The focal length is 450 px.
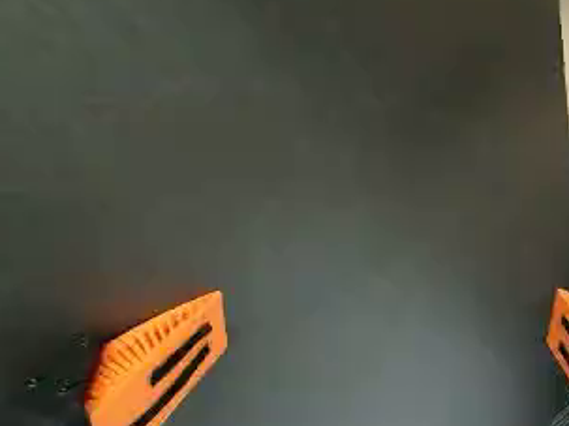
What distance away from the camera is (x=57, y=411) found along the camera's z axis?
128 mm

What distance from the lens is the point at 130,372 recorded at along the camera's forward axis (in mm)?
144

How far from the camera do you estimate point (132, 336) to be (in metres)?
0.16

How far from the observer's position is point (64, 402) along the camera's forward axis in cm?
13.0

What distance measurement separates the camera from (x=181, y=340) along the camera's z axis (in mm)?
167
